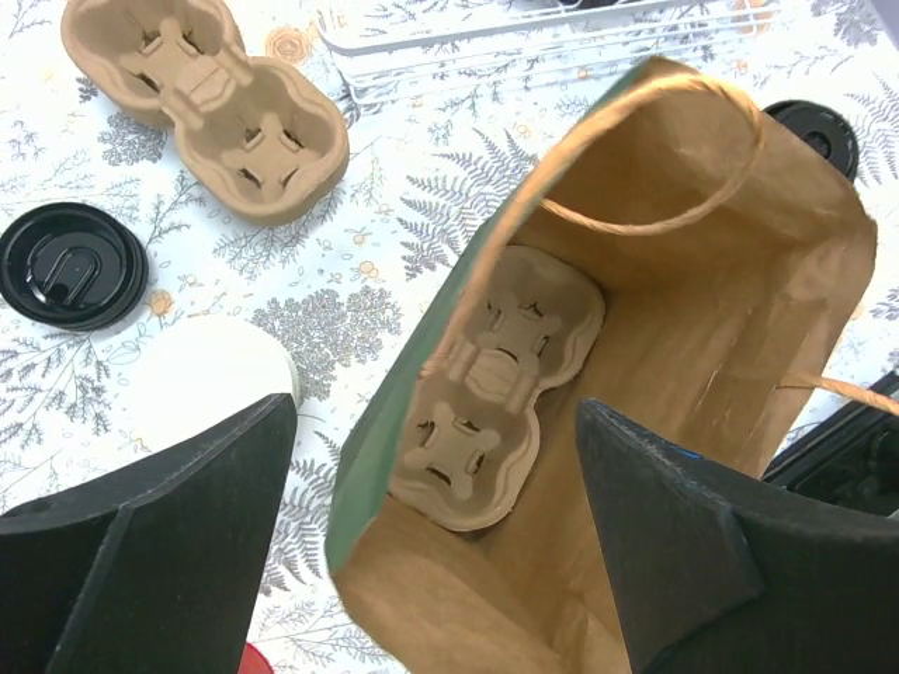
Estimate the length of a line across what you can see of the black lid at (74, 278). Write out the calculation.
Real size: about 9.0 cm
Edges: (74, 204), (74, 329)
Apparent size = 329 - 204 = 125 px
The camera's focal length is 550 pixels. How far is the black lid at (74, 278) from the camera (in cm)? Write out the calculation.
Depth = focal length * real size / apparent size = 550 * 9.0 / 125 = 39.6 cm
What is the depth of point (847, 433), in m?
0.479
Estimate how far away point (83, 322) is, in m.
0.392
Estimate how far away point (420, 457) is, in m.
0.394
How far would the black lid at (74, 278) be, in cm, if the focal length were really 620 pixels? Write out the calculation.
Depth = focal length * real size / apparent size = 620 * 9.0 / 125 = 44.6 cm
